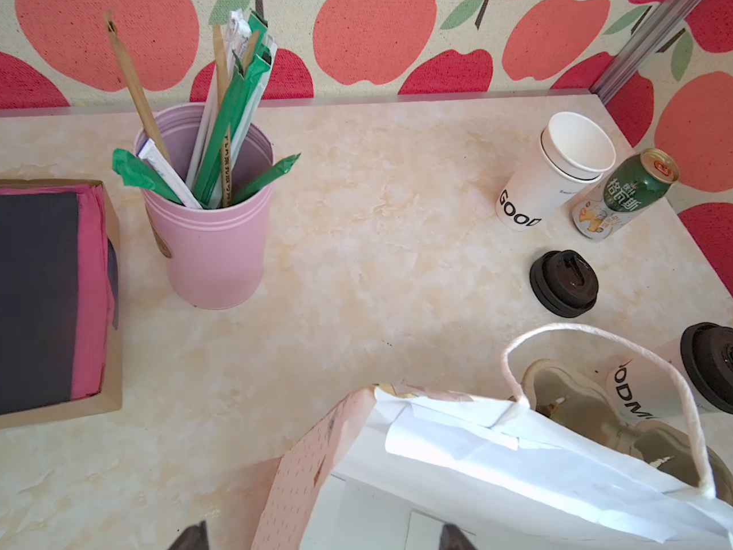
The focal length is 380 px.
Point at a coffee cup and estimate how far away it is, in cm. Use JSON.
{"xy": [568, 160], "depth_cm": 44.1}
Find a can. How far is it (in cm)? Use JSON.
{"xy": [648, 172], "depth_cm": 48.4}
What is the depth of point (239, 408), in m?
0.386
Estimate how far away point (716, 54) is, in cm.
61.8
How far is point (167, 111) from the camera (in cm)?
31.1
